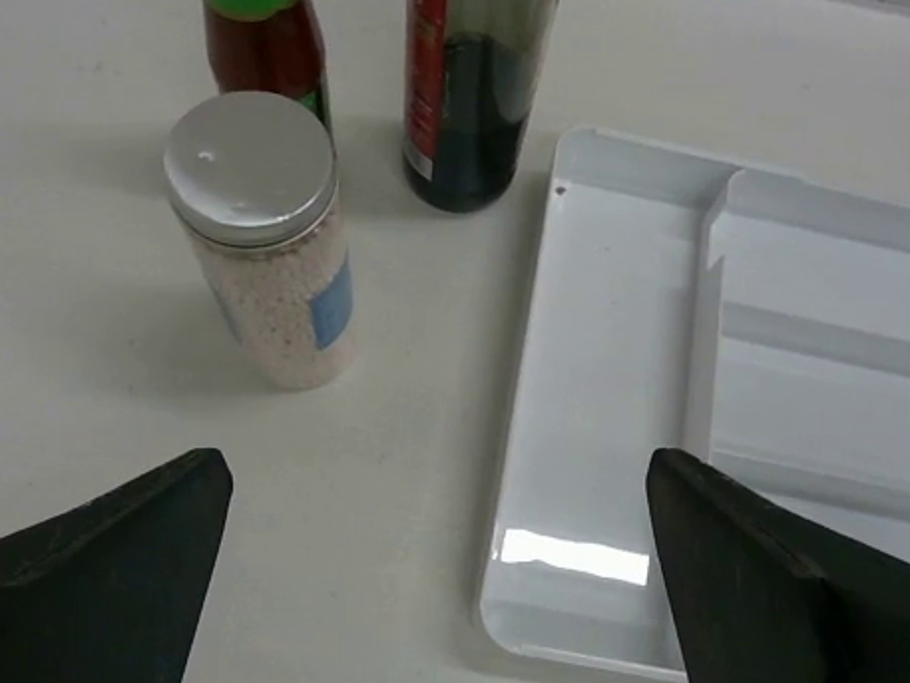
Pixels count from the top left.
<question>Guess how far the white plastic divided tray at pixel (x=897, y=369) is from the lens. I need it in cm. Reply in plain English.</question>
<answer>The white plastic divided tray at pixel (x=897, y=369) has a depth from the camera of 42.0 cm.</answer>
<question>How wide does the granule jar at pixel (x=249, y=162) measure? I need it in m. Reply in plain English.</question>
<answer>The real width of the granule jar at pixel (x=249, y=162) is roughly 0.052 m.</answer>
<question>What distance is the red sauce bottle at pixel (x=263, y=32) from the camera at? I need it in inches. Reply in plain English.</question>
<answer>The distance between the lens and the red sauce bottle at pixel (x=263, y=32) is 12.5 in.</answer>
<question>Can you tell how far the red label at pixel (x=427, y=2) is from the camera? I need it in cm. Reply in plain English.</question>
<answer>From the lens, the red label at pixel (x=427, y=2) is about 31.0 cm away.</answer>
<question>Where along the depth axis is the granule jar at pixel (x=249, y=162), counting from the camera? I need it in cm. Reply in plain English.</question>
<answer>In this image, the depth of the granule jar at pixel (x=249, y=162) is roughly 26.1 cm.</answer>
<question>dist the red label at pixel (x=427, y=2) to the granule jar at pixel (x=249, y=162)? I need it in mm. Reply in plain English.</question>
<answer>The red label at pixel (x=427, y=2) and the granule jar at pixel (x=249, y=162) sit about 108 mm from each other.</answer>
